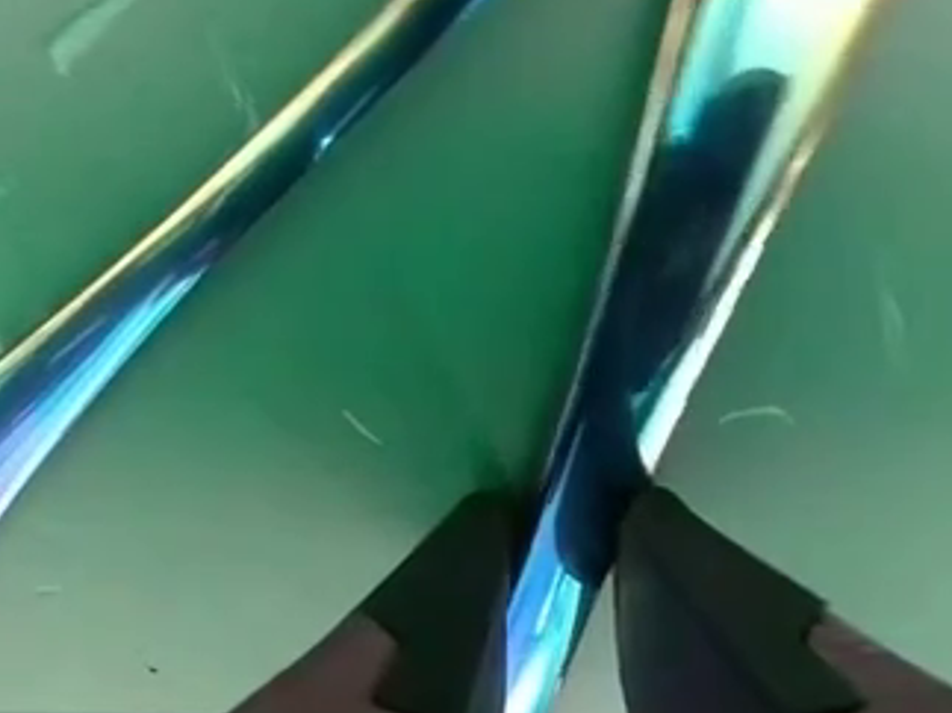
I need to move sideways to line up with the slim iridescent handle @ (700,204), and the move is 0.4 inches to the right.
